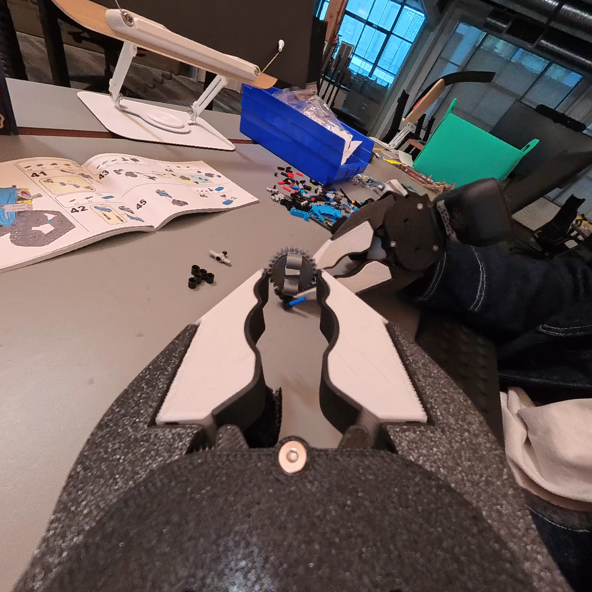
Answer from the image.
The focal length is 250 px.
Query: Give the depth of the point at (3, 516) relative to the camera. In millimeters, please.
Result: The point at (3, 516) appears at a camera distance of 108 mm.
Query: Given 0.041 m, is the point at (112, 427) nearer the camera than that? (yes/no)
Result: no
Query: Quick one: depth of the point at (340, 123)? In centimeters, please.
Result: The distance from the camera to the point at (340, 123) is 65.1 cm.
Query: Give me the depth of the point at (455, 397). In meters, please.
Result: Measured from the camera, the point at (455, 397) is 0.068 m away.
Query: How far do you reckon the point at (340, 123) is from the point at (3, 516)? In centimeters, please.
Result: The point at (340, 123) and the point at (3, 516) are 80.9 cm apart.
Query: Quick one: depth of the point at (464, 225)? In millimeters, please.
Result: The estimated depth of the point at (464, 225) from the camera is 177 mm.
